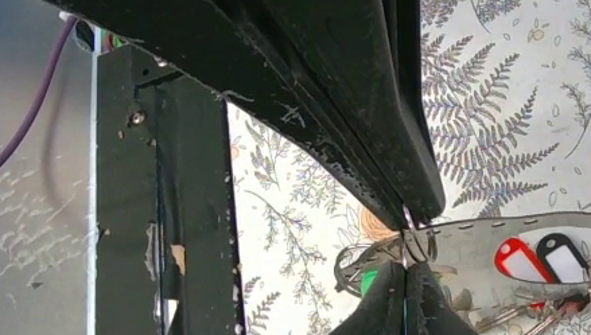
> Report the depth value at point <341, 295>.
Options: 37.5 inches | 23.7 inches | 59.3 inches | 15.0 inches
15.0 inches
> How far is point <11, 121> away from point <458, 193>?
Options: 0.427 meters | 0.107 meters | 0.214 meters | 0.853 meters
0.427 meters
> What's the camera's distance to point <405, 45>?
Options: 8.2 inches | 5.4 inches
5.4 inches
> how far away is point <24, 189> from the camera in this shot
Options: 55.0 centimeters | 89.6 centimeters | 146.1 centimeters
55.0 centimeters
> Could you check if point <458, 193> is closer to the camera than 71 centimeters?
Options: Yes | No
Yes
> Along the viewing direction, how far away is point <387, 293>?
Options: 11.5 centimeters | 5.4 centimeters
11.5 centimeters
